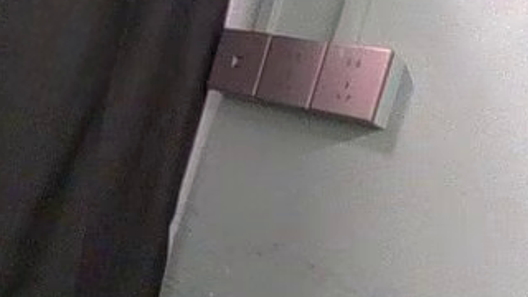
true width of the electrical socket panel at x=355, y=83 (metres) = 0.082
